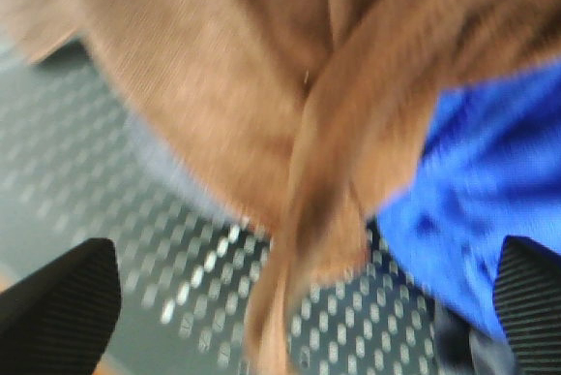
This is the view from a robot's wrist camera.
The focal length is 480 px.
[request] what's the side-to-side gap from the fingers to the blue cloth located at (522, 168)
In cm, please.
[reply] Right by 7.8 cm
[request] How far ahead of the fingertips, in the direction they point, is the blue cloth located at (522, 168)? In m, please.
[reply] 0.055 m
